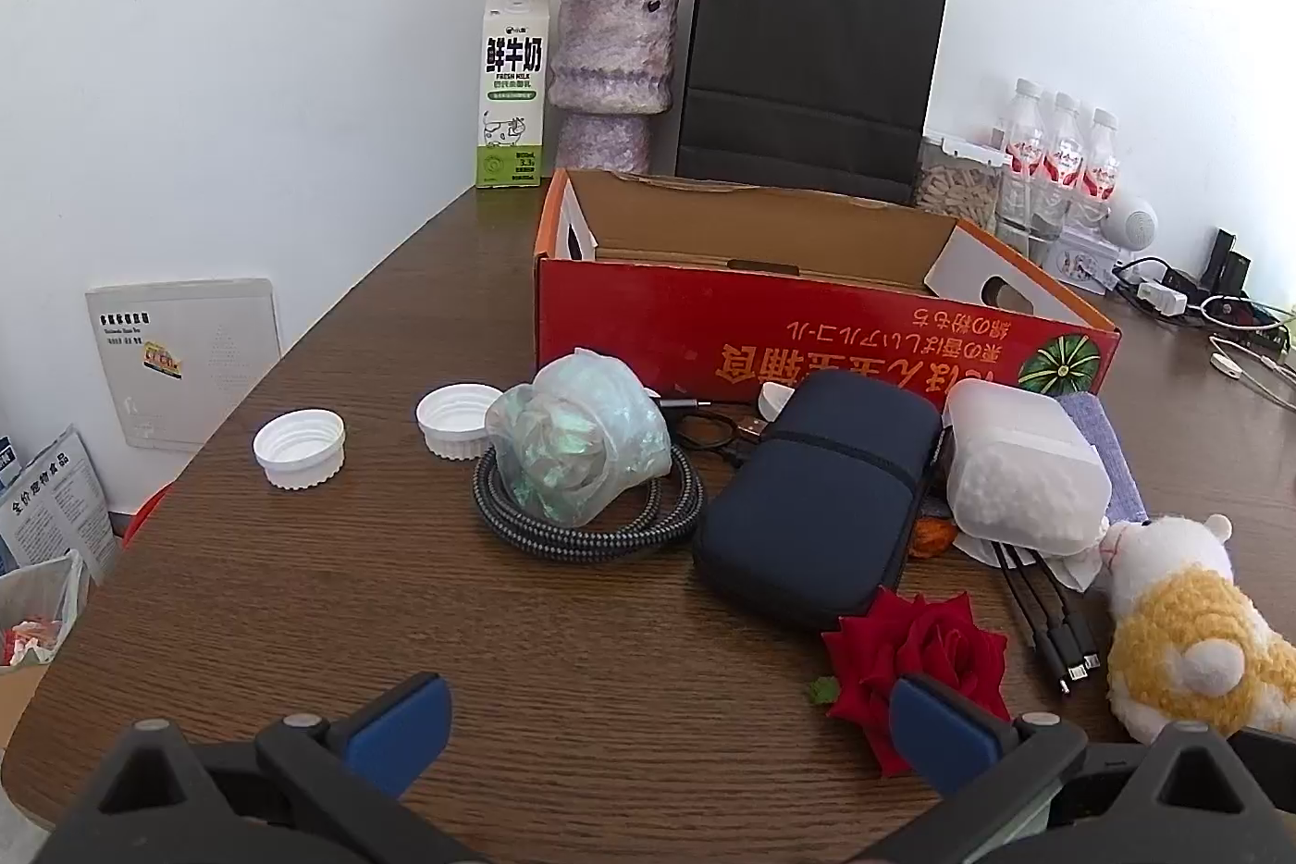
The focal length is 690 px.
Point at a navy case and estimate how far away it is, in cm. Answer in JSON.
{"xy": [808, 529], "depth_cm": 23.4}
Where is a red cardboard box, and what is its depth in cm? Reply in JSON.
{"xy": [721, 291], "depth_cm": 30.9}
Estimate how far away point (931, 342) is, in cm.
33.3
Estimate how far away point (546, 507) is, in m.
0.252
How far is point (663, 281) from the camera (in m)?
0.303
